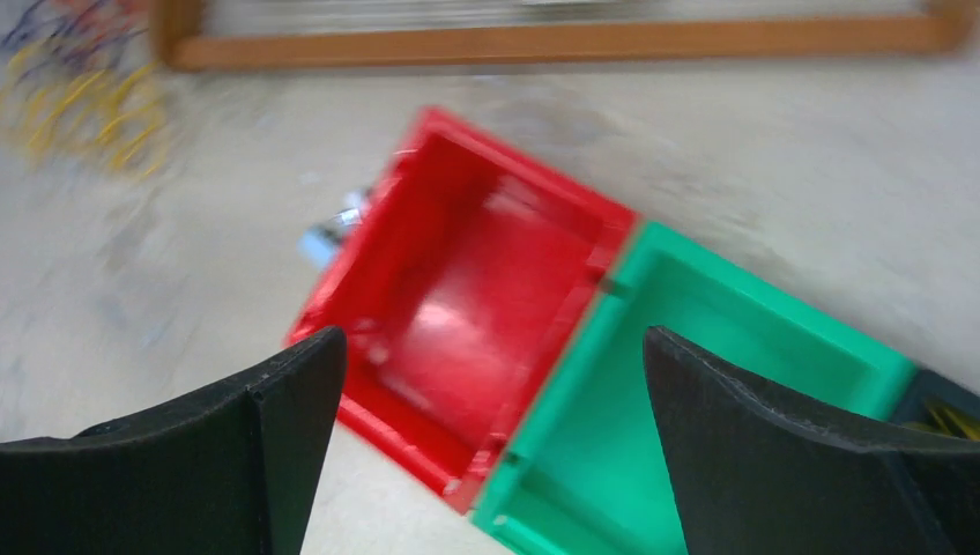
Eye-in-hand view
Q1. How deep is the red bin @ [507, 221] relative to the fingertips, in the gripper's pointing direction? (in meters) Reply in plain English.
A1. That'd be 0.146m.

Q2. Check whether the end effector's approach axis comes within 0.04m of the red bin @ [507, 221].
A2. No.

